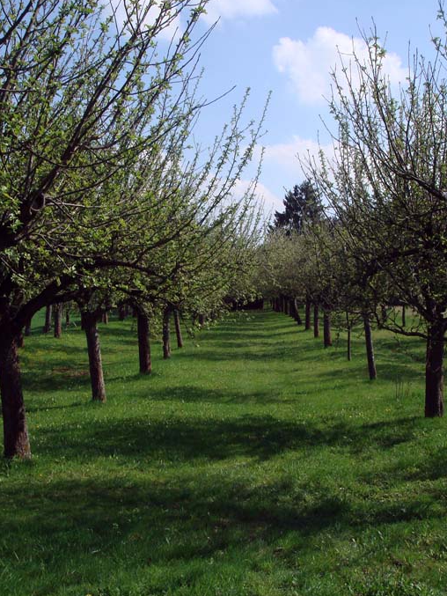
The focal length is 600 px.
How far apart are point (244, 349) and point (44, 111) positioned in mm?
34353

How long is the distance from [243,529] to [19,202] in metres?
5.73

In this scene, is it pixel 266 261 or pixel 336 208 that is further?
pixel 266 261

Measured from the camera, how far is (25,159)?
761 cm

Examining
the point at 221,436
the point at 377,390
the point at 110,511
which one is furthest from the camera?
the point at 377,390

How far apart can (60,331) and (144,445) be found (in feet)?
99.5

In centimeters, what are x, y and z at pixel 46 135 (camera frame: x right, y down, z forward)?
(-209, -192, 704)

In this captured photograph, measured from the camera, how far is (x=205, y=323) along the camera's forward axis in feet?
48.3

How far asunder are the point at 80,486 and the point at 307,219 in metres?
11.4

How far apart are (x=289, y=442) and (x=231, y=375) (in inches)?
510

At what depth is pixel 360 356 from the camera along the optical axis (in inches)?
1263

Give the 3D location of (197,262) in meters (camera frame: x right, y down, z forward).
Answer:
(-0.57, -0.77, 13.10)

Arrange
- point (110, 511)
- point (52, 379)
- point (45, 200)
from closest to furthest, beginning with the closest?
point (45, 200) → point (110, 511) → point (52, 379)

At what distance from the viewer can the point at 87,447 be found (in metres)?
14.5

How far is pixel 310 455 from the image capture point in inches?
538

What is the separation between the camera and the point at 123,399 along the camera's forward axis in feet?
71.1

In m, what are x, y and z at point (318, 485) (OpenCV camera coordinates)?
(1.78, 3.52, 11.38)

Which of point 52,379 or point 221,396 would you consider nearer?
point 221,396

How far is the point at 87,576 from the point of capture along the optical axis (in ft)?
23.2

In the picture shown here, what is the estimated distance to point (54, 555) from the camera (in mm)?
7757

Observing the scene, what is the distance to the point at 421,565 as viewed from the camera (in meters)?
7.49

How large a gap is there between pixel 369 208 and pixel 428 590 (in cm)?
658
